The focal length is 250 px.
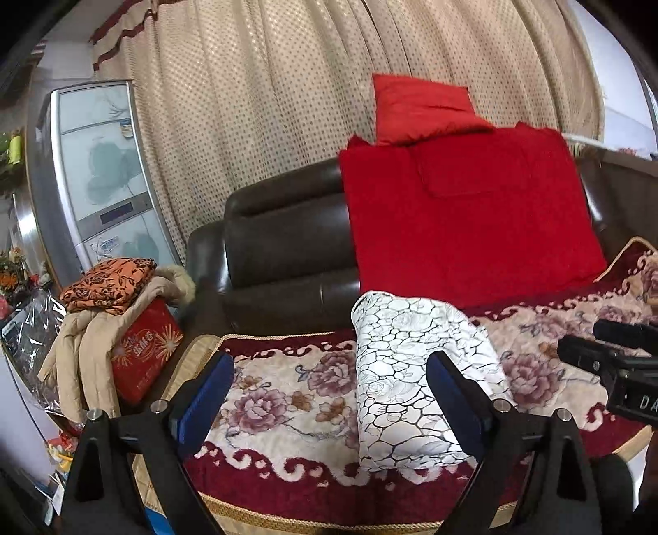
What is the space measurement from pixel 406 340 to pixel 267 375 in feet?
1.146

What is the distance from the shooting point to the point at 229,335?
761mm

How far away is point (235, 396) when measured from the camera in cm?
53.0

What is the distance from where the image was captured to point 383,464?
0.256 metres

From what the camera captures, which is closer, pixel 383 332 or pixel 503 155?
pixel 383 332

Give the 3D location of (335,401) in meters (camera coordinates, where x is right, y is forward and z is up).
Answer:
(0.015, 0.454, -0.232)

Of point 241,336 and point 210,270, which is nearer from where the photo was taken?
point 241,336

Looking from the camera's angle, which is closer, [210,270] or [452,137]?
[452,137]

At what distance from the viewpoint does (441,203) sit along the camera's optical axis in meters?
0.671

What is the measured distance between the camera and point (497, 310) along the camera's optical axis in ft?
1.734

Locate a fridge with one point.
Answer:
(94, 173)

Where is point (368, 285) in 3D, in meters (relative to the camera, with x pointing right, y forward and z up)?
(0.110, 0.676, -0.006)

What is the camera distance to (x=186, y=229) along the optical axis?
3.635 ft

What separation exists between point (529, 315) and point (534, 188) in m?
0.440

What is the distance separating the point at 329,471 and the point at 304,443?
0.075 meters

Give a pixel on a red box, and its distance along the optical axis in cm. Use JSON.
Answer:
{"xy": [143, 345], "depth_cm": 54.0}

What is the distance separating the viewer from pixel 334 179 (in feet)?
2.554

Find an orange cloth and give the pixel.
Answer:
(107, 284)

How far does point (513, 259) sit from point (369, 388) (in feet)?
1.869

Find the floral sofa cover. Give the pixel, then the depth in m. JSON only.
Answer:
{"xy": [288, 395], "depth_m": 0.504}

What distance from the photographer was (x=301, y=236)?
79.1cm

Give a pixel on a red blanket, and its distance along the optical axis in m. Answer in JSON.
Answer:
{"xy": [464, 214], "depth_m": 0.643}
